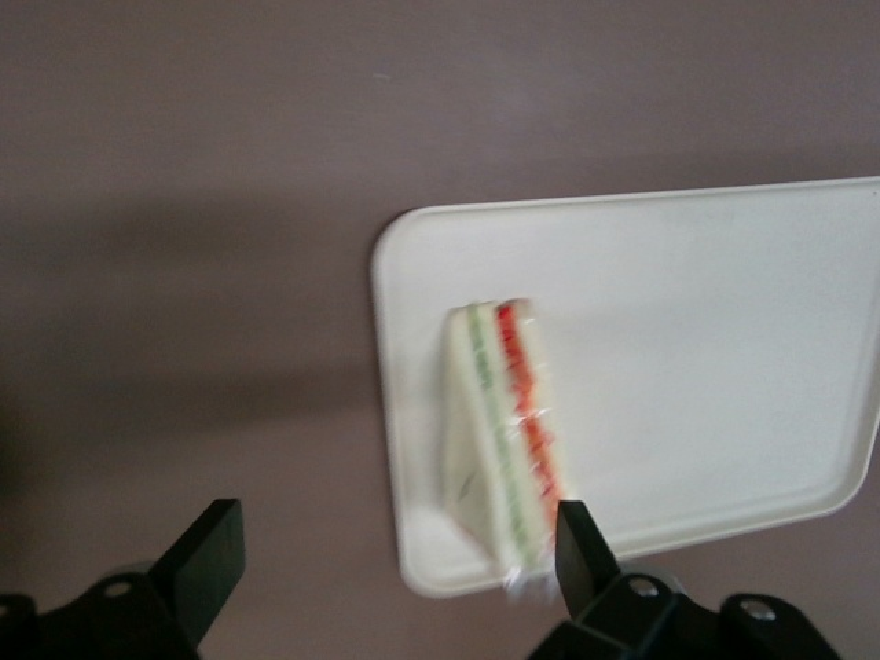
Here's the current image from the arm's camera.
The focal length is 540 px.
**Quick check: fingertips to the cream tray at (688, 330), along the approach axis, how far? Measure in cm. Answer in JSON.**
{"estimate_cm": 19.8}

**The sandwich within 22 centimeters of the fingers' ends? Answer in JSON.**
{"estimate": true}

**How far does the cream tray sit to either side of the jaws? Measure in cm. Answer in JSON. Positive means right.**
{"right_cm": 17.7}

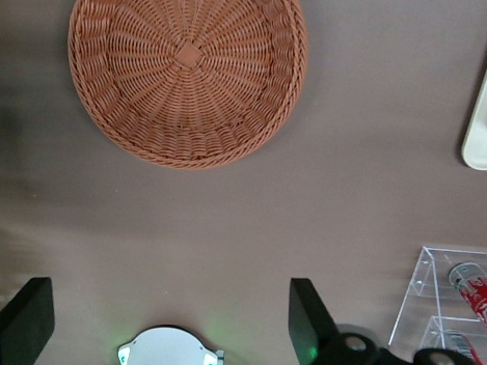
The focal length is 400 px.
**Quick check: fingertips to the whole basket at (186, 46), along the approach axis, how far? Measure in cm. Answer in JSON.**
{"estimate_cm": 38.9}

